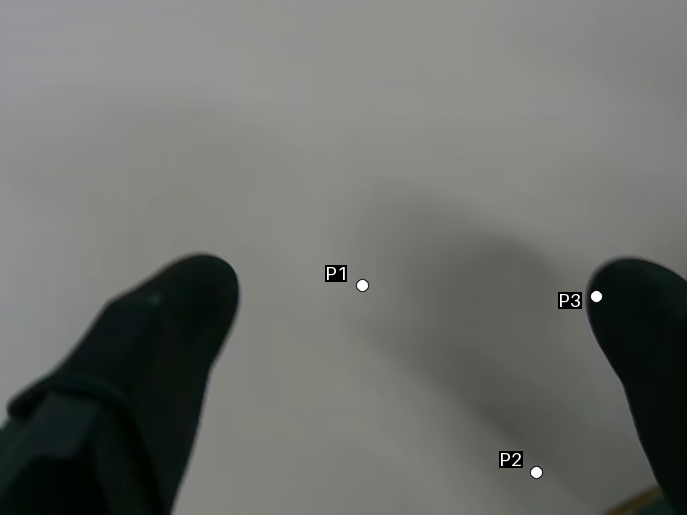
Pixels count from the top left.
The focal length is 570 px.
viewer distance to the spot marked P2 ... 103 mm
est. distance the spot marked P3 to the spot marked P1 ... 55 mm
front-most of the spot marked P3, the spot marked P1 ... the spot marked P3
